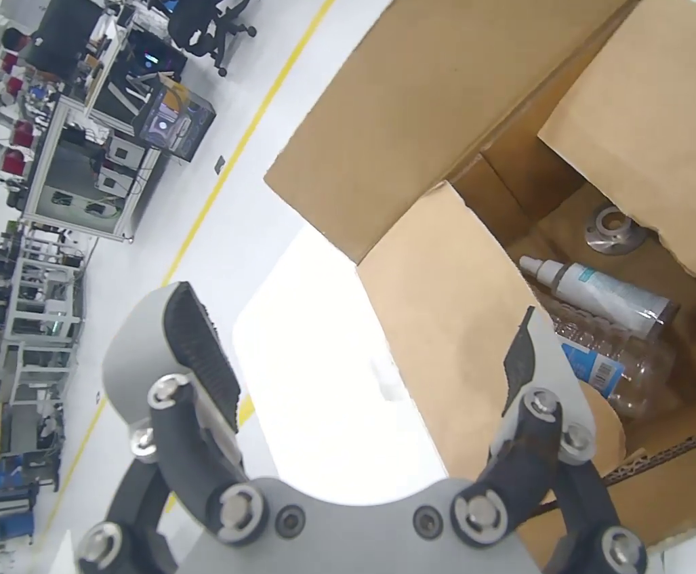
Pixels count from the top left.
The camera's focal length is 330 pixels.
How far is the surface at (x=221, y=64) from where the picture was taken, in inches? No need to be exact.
105

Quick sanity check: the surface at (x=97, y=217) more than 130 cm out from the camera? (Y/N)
Y.

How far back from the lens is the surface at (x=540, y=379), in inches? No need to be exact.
3

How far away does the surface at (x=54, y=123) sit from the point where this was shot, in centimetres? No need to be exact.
250

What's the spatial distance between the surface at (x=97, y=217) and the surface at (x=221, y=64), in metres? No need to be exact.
1.81

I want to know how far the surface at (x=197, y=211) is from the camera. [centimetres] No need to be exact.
246

